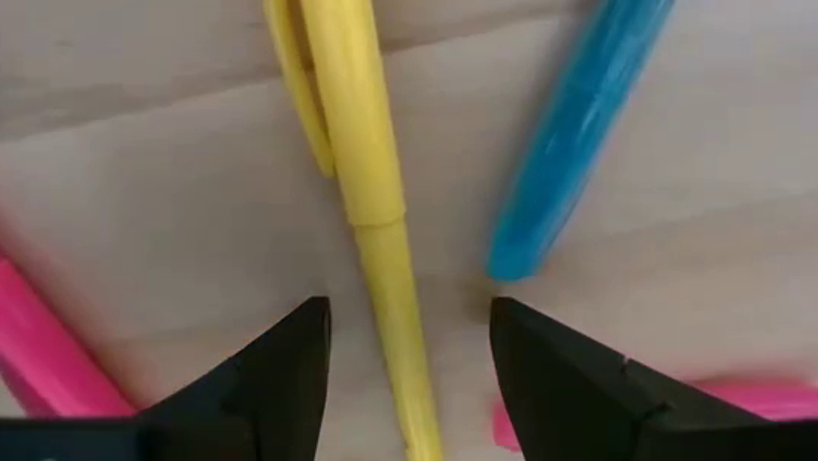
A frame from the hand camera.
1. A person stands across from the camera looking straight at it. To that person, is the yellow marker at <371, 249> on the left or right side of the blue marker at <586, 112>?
Right.
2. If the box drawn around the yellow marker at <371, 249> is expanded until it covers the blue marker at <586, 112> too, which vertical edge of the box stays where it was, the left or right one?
Left.
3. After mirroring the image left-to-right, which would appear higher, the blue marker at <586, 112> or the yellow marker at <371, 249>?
The blue marker.
